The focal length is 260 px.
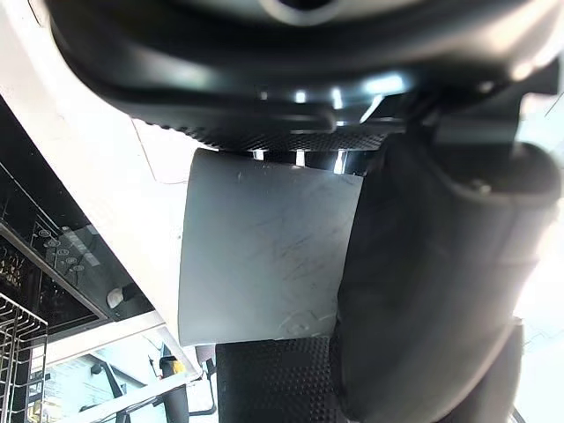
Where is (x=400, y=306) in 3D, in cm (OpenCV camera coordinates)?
(2.3, 1.7, 5.6)

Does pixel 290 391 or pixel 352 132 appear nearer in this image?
pixel 352 132

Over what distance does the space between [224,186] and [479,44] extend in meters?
0.066

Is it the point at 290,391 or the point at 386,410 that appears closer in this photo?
the point at 386,410

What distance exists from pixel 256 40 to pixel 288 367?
0.123 meters

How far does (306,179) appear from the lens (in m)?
0.083

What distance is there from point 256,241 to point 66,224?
50.3 cm

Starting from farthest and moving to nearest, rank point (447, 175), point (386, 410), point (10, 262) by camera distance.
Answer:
point (10, 262) > point (386, 410) > point (447, 175)

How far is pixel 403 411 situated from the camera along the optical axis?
6.3cm

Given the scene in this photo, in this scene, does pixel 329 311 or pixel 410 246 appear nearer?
pixel 410 246

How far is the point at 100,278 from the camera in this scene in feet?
1.822

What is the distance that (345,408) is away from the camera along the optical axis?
0.239ft

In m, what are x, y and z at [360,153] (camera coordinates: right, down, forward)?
(0.025, -0.026, 0.096)

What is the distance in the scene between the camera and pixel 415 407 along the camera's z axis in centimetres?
6.3

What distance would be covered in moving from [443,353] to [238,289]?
2.16 inches

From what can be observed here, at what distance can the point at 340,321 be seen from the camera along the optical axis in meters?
0.073

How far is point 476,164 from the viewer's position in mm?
43

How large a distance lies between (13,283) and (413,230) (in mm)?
706

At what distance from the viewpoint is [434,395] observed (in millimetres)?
60

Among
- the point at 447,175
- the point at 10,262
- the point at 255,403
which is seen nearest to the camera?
the point at 447,175

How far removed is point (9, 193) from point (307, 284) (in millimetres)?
483

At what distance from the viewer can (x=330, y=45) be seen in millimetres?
41

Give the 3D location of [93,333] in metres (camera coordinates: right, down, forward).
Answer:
(-0.521, 0.285, 0.684)
